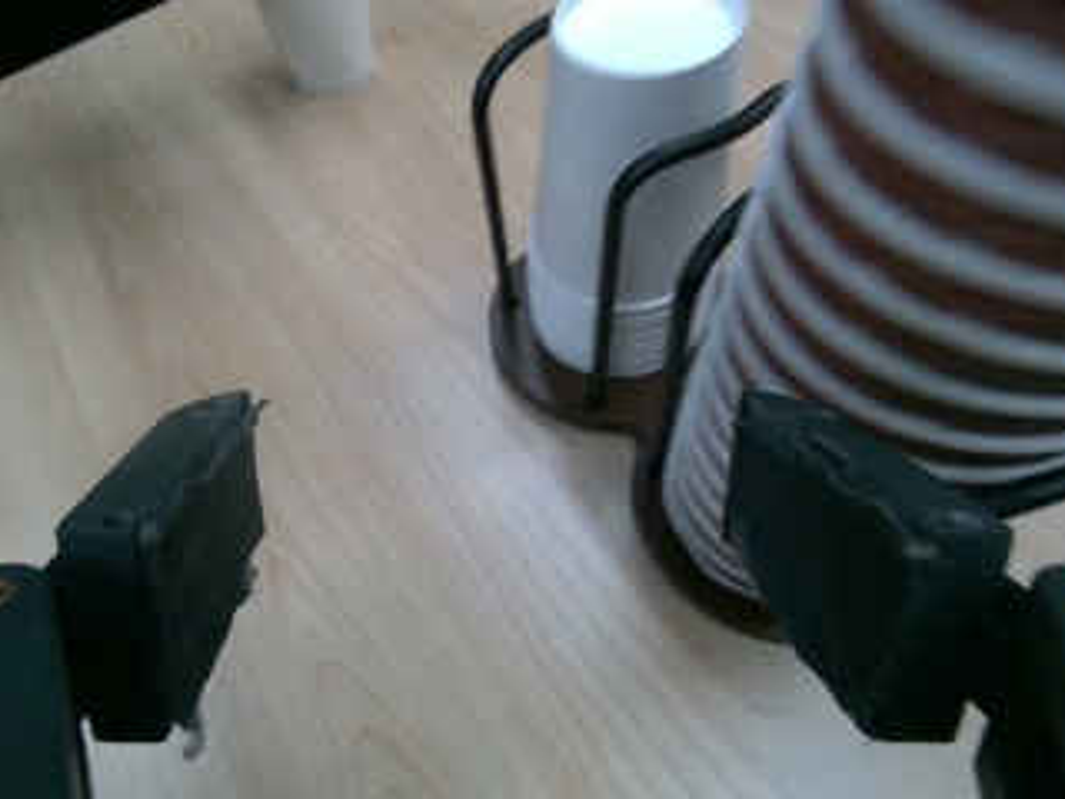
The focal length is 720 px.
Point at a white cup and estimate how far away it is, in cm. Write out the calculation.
Position in the image: (304, 38)
Endpoints: (277, 46), (371, 46)
Span in the image = 371 - 277 = 94 px
True span ≈ 5.6 cm
Depth = focal length × true span / span in the image = 720 × 5.6 / 94 = 42.9 cm
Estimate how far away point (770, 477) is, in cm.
9.0
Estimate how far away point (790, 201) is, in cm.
13.5
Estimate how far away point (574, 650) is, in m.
0.258
